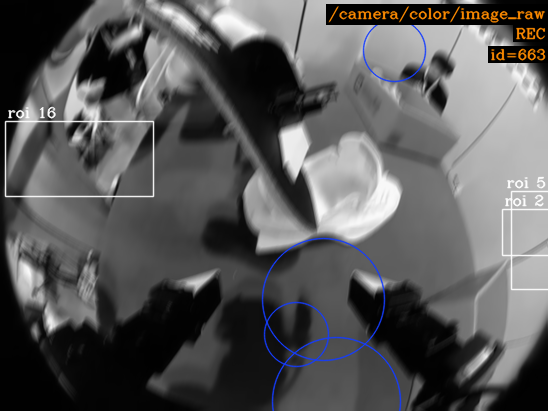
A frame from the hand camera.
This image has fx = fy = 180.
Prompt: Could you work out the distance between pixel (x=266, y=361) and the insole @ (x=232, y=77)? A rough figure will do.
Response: 32 cm.

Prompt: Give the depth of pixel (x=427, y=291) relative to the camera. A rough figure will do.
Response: 26 cm.

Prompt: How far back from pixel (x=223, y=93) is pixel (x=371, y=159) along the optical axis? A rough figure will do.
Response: 12 cm.

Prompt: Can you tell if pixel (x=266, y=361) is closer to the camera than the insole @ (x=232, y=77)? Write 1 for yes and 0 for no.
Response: 0

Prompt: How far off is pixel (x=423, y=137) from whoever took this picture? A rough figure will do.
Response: 37 cm.

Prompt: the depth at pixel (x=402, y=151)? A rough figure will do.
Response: 44 cm.

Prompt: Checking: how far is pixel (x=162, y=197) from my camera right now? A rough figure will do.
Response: 28 cm.

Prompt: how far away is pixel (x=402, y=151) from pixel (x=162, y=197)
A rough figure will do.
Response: 62 cm.

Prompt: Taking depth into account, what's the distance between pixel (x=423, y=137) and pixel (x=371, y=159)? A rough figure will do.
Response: 38 cm.

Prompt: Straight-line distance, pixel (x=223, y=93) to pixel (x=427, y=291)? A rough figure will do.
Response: 44 cm.

